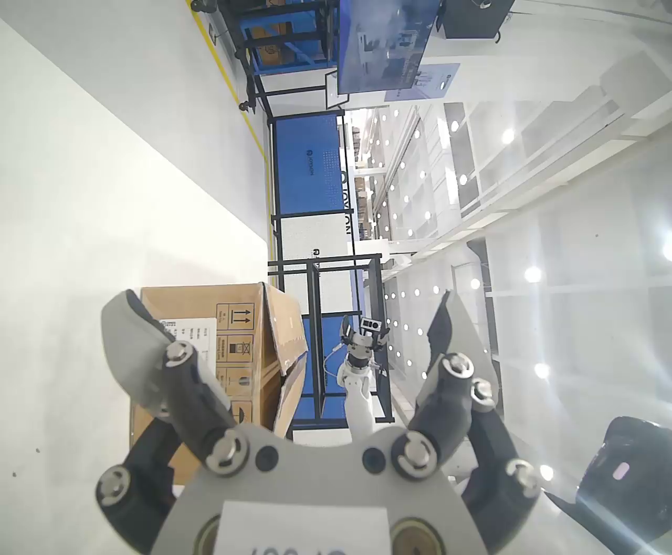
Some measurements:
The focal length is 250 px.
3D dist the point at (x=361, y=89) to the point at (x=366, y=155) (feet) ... 9.4
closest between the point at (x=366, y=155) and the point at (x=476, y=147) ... point at (x=476, y=147)
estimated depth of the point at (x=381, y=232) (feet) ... 19.4
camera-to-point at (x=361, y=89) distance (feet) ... 8.6
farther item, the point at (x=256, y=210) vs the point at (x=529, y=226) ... point at (x=529, y=226)
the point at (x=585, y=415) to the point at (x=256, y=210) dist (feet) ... 18.5
